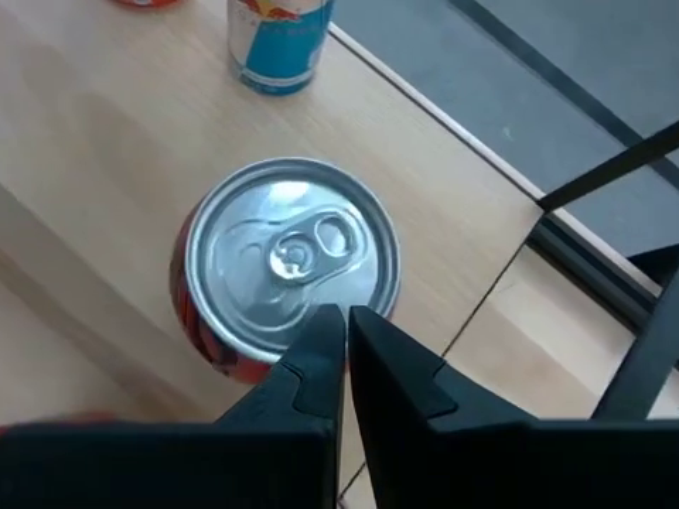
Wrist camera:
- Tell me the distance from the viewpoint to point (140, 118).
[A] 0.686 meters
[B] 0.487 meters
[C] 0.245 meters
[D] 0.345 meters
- C
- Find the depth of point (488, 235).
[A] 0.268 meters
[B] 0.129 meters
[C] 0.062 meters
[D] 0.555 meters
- A
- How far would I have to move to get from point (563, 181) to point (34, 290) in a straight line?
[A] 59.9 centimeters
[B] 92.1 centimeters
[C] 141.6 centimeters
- C
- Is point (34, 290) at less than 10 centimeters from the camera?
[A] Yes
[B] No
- B
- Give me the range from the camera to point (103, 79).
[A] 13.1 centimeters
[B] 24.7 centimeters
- B
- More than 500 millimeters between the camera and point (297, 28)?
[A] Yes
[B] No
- B
